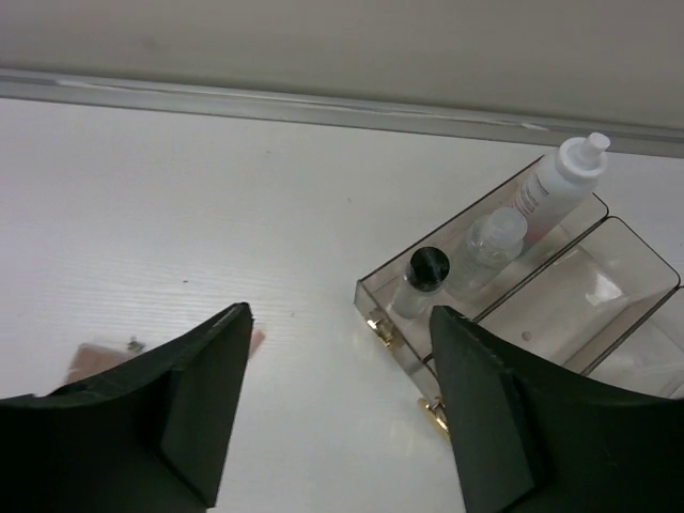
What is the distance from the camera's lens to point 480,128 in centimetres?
48.8

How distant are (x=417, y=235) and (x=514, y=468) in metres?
0.353

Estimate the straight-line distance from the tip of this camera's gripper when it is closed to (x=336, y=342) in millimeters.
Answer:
234

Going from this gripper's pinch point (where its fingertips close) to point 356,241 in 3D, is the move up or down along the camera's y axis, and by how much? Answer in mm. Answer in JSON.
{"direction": "up", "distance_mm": 34}

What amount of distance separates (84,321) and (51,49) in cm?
31.5

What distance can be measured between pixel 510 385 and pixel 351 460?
0.986 ft

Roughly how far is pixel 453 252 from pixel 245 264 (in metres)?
0.192

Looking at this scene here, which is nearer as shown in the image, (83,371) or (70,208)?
(83,371)

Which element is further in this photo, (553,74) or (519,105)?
(519,105)

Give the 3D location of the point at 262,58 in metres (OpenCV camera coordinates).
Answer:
(-0.083, -0.214, 0.455)

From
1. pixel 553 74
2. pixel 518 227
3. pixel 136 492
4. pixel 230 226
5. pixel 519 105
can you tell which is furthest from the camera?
pixel 519 105

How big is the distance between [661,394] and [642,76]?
322 millimetres

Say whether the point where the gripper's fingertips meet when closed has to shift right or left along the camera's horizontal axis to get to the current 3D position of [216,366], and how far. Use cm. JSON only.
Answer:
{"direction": "left", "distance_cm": 3.3}

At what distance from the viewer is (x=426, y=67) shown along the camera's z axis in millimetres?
451

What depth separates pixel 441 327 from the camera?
0.420 feet

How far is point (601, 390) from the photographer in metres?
0.071

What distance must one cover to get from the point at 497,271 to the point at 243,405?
235 mm

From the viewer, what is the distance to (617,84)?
45.1 centimetres

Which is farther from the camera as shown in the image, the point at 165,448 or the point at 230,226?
the point at 230,226

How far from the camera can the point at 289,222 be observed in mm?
419

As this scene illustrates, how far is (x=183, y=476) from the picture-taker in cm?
9.0

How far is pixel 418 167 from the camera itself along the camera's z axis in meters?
0.449

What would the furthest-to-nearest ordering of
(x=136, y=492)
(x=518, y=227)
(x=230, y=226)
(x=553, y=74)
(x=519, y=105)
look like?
(x=519, y=105), (x=553, y=74), (x=230, y=226), (x=518, y=227), (x=136, y=492)

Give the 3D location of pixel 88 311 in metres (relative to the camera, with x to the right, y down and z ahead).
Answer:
(-0.227, 0.052, 0.379)

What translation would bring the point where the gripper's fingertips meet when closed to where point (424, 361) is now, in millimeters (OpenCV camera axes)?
(64, 59, 164)

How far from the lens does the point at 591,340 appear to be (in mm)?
382

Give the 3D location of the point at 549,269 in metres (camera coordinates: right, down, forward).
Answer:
(0.206, 0.015, 0.408)
